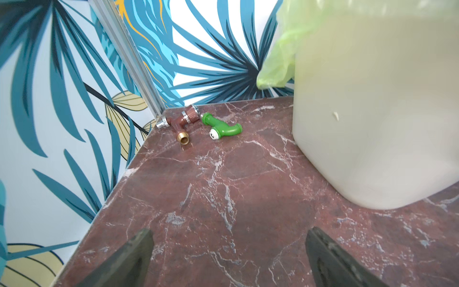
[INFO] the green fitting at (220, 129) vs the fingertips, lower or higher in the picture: higher
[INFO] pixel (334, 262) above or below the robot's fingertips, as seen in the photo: below
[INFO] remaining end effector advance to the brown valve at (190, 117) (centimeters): 30.0
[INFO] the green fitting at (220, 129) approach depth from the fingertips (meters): 0.246
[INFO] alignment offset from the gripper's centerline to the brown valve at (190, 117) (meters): left: 0.090 and down: 0.031
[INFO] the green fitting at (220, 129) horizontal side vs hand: left
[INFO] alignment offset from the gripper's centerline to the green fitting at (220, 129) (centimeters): left: 1.7 and down: 3.9
